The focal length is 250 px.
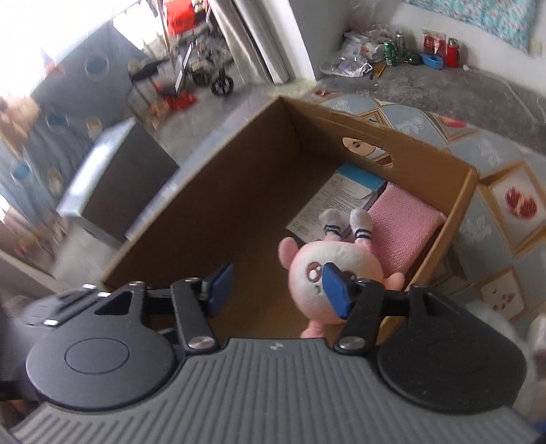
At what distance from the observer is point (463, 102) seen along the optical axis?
2.980 feet

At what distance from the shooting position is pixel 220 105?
159.6cm

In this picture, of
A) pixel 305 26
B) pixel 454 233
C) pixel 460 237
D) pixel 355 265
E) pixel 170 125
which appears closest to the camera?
pixel 454 233

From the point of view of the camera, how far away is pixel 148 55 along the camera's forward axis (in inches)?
67.90

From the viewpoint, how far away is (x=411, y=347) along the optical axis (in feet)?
0.165

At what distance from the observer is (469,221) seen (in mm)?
270

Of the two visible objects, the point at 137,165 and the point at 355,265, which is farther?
the point at 137,165

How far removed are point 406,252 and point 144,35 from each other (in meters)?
2.475

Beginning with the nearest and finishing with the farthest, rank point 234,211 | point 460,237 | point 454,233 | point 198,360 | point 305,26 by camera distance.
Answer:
point 198,360, point 454,233, point 460,237, point 234,211, point 305,26

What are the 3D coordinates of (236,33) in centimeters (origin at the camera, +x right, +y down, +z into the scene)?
(-22.1, -100.1, 119.7)

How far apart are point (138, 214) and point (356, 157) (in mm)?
1182

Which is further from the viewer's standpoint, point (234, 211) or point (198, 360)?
point (234, 211)

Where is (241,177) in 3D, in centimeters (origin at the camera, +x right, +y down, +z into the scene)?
(-4.9, -4.4, 35.8)

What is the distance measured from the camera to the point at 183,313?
69mm

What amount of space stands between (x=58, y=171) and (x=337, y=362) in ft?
7.855

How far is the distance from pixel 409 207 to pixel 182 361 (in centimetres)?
30.0

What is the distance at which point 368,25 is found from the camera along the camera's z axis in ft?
3.992

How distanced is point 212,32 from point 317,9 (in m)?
0.700

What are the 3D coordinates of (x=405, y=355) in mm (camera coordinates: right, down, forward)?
(31, 35, 48)

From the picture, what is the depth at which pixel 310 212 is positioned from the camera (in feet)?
1.108

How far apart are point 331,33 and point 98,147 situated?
1.491 metres

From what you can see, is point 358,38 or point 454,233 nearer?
point 454,233

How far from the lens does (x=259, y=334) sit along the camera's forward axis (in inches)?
11.60
